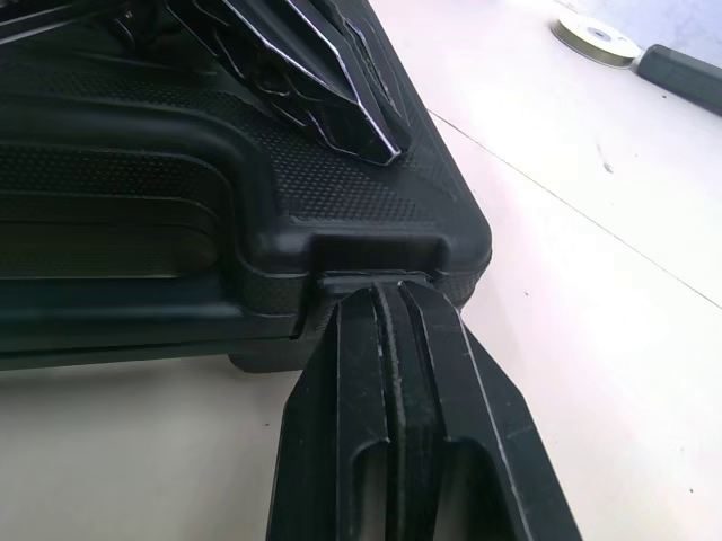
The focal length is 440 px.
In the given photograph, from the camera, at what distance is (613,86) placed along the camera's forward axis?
0.399 metres

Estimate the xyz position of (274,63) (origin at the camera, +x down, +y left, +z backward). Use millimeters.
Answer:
(-48, 20, -102)

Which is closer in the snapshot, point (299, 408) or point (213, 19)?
point (299, 408)

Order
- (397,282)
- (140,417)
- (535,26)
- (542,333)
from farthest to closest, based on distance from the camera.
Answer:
1. (535,26)
2. (542,333)
3. (140,417)
4. (397,282)

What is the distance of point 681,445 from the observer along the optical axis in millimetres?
156

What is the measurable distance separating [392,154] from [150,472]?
0.098 m

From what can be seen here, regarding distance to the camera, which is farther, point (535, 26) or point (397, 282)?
point (535, 26)

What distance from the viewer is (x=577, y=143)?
296 millimetres

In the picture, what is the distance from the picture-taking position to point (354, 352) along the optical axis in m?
0.067

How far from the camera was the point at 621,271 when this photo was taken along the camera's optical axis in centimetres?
21.7

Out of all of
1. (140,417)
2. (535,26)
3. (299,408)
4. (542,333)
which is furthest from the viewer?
(535,26)

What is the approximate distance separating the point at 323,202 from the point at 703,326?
20.2cm

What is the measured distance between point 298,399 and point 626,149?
1.088ft

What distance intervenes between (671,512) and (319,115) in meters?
0.160

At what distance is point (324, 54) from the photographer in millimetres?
103

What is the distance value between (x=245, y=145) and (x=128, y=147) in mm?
25

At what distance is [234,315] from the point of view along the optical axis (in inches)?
3.95

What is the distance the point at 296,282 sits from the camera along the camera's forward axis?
3.80 inches

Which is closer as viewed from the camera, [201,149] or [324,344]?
[324,344]

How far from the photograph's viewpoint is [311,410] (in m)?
0.061

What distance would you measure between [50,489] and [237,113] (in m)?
0.097

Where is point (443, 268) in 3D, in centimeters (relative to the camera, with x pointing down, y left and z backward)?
(0.0, -2.0, -10.8)

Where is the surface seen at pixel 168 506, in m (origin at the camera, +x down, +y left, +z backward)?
(0.055, 0.045, -0.103)
